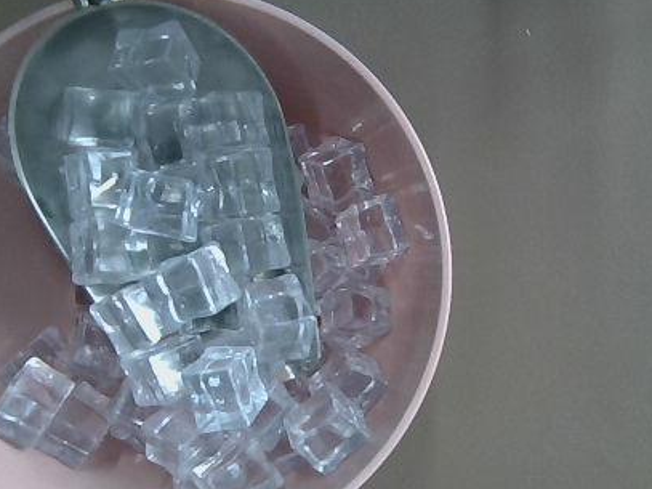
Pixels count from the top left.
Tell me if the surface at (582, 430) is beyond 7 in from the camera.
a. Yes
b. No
a.
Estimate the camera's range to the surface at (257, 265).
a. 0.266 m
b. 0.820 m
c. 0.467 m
a.
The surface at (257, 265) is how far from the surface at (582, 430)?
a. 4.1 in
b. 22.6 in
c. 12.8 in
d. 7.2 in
d.
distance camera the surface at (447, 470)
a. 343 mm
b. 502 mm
a.
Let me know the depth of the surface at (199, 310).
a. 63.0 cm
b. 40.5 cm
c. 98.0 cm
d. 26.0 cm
d.
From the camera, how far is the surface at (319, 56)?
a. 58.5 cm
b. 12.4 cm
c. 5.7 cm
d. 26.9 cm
d.
